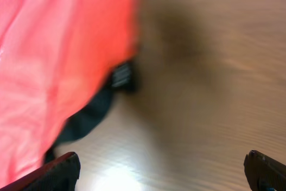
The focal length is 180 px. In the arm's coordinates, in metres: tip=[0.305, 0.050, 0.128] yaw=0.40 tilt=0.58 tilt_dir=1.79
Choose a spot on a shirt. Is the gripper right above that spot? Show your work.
Shirt: pixel (42, 81)
Going straight down, the gripper lands at: (149, 135)
Gap right in the image ≈ -0.129 m
Gap up in the image ≈ 0.064 m
Image right, in the arm's axes = (cos(yaw), sin(yaw)) = (cos(0.40), sin(0.40)) = (0.921, 0.389)
Image up, in the arm's axes = (-sin(yaw), cos(yaw)) = (-0.389, 0.921)
Move = gap right * image right + gap up * image up = -0.129 * (0.921, 0.389) + 0.064 * (-0.389, 0.921) = (-0.144, 0.009) m
Goal = tip + move = (0.305, 0.050) + (-0.144, 0.009) = (0.161, 0.059) m
Distance to move = sqrt((-0.144)^2 + 0.009^2) = 0.144 m
Lined up (within 0.02 m)? 0.144 >= 0.02, so no
